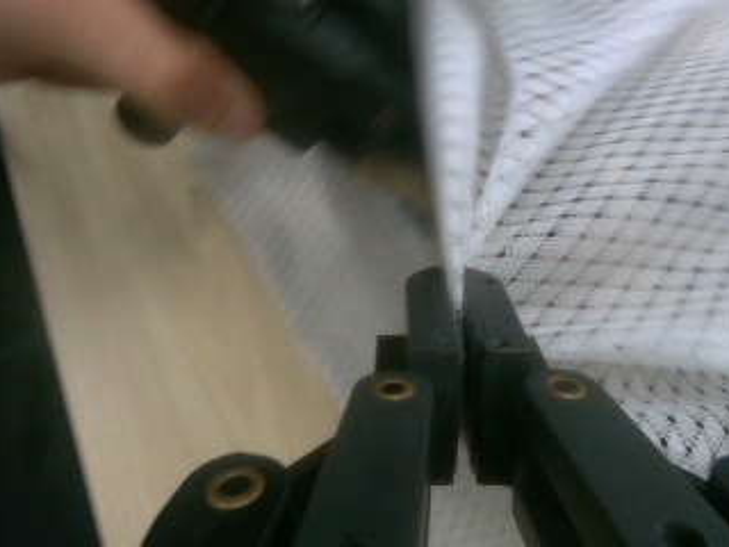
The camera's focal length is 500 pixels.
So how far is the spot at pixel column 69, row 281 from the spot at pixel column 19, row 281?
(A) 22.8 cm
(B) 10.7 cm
B
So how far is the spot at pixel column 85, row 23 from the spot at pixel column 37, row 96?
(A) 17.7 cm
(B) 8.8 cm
A
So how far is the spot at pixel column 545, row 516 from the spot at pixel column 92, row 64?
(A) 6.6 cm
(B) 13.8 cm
B
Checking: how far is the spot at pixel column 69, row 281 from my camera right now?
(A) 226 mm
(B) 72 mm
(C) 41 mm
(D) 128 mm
A
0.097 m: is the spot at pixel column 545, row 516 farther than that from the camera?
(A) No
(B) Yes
A
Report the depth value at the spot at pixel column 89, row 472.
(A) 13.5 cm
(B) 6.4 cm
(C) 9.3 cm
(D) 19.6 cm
D
